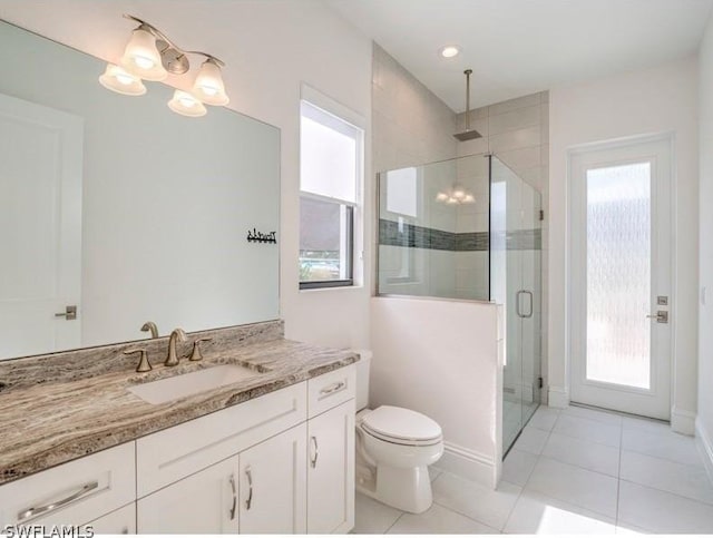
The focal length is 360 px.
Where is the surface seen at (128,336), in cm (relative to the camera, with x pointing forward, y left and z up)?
(140, 89, -26)

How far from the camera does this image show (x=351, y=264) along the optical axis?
2510 millimetres

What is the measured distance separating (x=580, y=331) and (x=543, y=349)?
0.37 metres

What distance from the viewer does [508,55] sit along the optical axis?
2.73 m

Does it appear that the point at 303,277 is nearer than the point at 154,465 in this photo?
No

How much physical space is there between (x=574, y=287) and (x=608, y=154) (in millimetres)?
1202

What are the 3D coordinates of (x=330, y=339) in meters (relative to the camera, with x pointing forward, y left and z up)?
(2.25, 0.16, -0.44)

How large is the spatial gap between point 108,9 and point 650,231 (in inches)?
148

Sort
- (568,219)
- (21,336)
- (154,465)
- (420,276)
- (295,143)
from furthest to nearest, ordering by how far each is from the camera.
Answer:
1. (568,219)
2. (420,276)
3. (295,143)
4. (21,336)
5. (154,465)

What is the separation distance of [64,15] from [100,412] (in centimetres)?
134

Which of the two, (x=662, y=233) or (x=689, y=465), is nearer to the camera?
(x=689, y=465)

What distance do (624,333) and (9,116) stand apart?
4044mm

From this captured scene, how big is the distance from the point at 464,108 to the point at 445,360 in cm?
270

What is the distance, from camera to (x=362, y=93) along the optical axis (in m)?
2.51

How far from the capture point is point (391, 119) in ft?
9.20

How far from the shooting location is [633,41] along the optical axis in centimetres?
254

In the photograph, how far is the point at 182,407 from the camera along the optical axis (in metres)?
0.98

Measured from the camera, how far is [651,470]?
2.21 m

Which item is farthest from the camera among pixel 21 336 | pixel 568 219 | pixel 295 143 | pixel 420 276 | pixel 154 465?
pixel 568 219

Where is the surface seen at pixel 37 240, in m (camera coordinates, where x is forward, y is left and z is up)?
(1.19, 1.06, 0.10)

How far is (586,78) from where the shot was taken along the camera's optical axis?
3057mm

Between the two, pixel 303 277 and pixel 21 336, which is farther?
pixel 303 277

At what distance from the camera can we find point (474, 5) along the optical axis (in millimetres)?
2201
